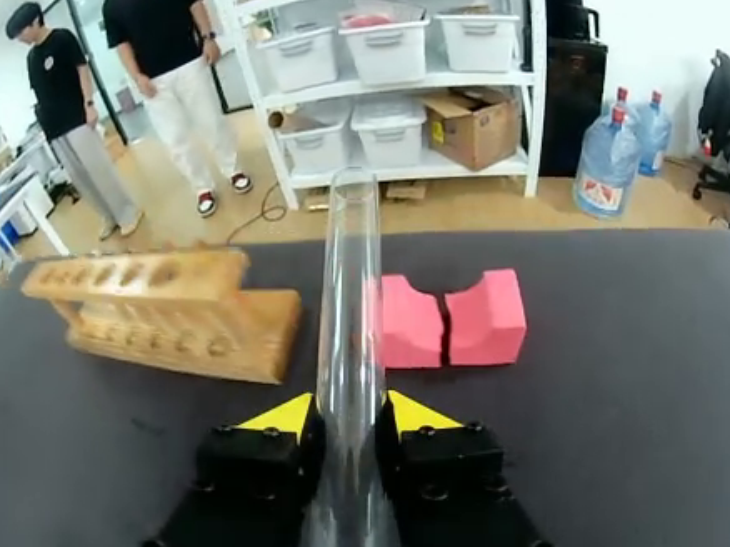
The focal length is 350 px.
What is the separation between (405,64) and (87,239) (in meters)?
2.420

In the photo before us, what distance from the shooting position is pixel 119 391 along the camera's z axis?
220mm

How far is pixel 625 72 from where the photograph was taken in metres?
1.263

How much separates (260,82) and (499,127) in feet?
3.277

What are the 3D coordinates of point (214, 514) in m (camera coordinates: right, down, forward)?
(-0.035, 0.057, 0.063)

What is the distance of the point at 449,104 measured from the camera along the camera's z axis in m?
1.266

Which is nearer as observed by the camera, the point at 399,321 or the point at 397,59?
the point at 399,321

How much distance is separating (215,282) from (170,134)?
1.790 metres

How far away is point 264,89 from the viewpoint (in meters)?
1.285

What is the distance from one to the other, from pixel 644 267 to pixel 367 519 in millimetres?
275

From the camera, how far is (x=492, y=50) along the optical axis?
1024mm

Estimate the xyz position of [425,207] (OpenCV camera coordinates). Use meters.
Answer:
(0.268, -0.290, 1.522)

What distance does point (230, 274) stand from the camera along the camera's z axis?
16.5 centimetres

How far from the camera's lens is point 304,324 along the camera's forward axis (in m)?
0.243

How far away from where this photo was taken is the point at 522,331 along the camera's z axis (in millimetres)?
173

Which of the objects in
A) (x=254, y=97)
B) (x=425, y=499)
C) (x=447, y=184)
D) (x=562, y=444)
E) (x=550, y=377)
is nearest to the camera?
(x=425, y=499)
